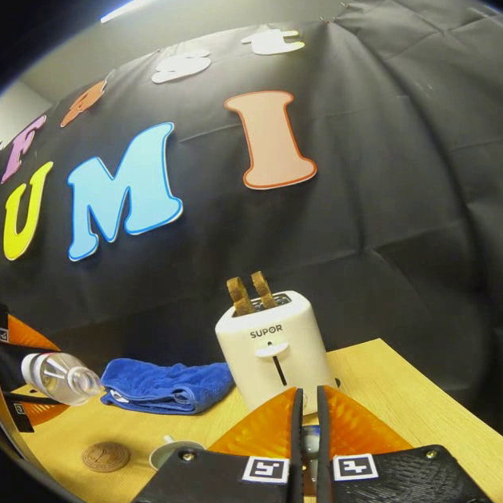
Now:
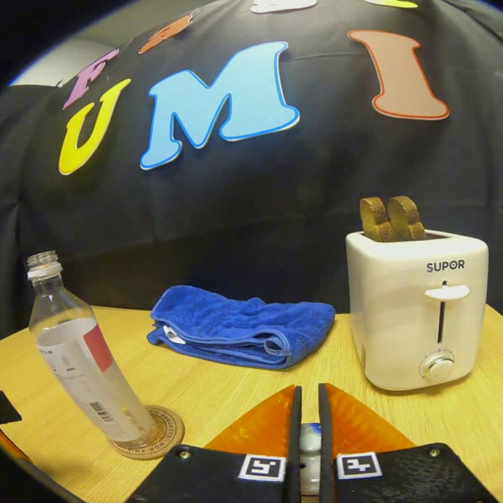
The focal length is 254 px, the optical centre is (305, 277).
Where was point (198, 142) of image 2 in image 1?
[110, 236]
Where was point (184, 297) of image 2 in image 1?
[123, 367]
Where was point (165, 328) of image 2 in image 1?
[112, 391]
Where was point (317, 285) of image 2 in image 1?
hidden
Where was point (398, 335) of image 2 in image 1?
[252, 384]
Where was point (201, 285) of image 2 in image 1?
[135, 356]
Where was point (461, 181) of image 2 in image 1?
[330, 235]
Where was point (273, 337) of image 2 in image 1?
[183, 392]
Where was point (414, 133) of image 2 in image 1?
[287, 196]
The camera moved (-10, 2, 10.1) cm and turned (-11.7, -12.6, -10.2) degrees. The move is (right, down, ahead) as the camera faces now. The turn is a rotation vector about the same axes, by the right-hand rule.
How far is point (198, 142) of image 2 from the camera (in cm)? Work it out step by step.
Same point in image 1: (110, 236)
Lens distortion: too large to triangulate
Depth by eye ≈ 39.5 cm
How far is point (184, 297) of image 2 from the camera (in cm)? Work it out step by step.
Same point in image 1: (123, 367)
Lens distortion: too large to triangulate
Depth by eye ≈ 47.9 cm
